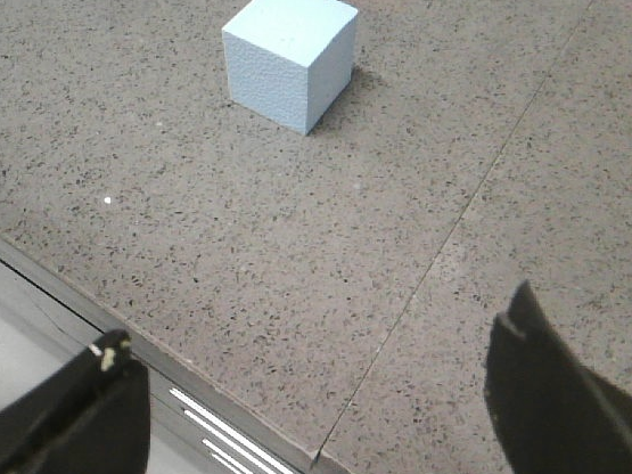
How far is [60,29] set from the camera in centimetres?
39.6

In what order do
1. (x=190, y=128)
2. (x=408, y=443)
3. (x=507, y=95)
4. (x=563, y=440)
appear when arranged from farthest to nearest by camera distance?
(x=507, y=95) → (x=190, y=128) → (x=408, y=443) → (x=563, y=440)

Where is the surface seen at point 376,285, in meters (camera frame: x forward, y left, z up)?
(0.308, -0.033, -0.026)

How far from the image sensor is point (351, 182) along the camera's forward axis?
1.121 feet

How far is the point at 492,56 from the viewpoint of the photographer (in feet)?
1.325

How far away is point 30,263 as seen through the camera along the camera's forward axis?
1.046ft

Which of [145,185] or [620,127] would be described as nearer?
[145,185]

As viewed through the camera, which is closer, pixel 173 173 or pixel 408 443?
pixel 408 443

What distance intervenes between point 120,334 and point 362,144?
26.7 cm

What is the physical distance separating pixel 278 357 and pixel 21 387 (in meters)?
1.025

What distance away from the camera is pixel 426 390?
0.924 feet

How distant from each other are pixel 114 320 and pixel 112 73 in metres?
0.178

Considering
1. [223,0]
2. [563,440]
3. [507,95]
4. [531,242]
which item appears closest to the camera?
[563,440]

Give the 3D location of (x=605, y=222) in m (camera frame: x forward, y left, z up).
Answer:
(0.337, -0.170, 0.009)

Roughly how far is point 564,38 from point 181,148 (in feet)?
0.955

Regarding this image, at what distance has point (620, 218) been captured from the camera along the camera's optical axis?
339 millimetres

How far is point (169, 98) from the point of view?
36.8 centimetres

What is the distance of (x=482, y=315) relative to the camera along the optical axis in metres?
0.303

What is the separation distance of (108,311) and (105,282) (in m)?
0.017

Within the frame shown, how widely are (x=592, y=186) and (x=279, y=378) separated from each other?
223 mm

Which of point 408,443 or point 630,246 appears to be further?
point 630,246

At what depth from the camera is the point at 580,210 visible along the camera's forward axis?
34.0 centimetres

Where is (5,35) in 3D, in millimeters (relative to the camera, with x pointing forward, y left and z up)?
(390, 220, 142)
